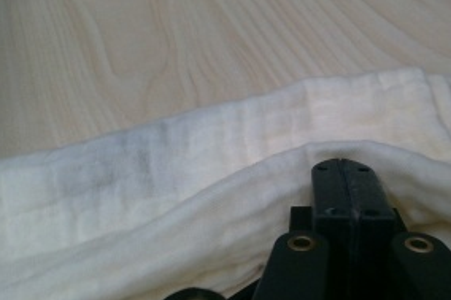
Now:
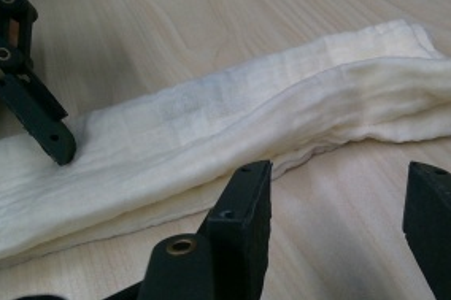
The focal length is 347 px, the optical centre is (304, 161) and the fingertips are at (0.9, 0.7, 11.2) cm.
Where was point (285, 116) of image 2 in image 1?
[209, 228]
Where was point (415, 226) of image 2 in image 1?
out of view
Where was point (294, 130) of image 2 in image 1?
[224, 248]
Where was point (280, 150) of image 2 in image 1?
[206, 268]
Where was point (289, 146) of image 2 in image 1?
[221, 265]
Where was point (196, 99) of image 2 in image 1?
[111, 167]
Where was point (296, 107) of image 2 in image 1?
[229, 214]
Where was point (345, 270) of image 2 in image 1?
out of view
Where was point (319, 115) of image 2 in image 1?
[266, 225]
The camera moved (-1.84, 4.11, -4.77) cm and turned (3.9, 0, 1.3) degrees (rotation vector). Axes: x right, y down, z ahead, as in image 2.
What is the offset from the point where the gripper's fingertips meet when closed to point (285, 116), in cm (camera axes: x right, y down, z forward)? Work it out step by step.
Same point in image 1: (209, 228)
Lens distortion: small
Without the rotation = (209, 228) rotated by (-3.9, 0, -1.3) degrees = (209, 255)
Disparity in y = 255 - 116 = 139 px
Pixels from centre = 255 - 161 = 94 px
Depth = (focal length · move down - pixels from centre · move ahead) / disparity = (347 · 4.11 - 94 · (-4.77)) / 139 = (1426.17 - (-448.38)) / 139 = 1874.55 / 139 = 13.5 cm
Right of the camera = (x - centre x) · depth / focal length = (285 - 304) · 13.5 / 347 = -0.7 cm
Down from the camera = (y - centre y) · depth / focal length = (116 - 161) · 13.5 / 347 = -1.8 cm
Offset = (right, down, depth) - fingertips = (-0.7, -1.8, 13.5) - (0.9, 0.7, 11.2) = (-1.6, -2.5, 2.3) cm
If I closed now, would that point be between the fingertips? no
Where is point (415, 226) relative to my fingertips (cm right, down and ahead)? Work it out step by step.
Same point in image 1: out of view, so can't triangulate
Depth by eye ≈ 9.3 cm
Right of the camera = (x - centre x) · depth / focal length = (415 - 304) · 9.3 / 347 = 3.0 cm
Down from the camera = (y - centre y) · depth / focal length = (226 - 161) · 9.3 / 347 = 1.7 cm
Offset = (right, down, depth) - fingertips = (3.0, 1.7, 9.3) - (0.9, 0.7, 11.2) = (2.1, 1.0, -1.9) cm
If I closed now, would that point be between the fingertips? maybe
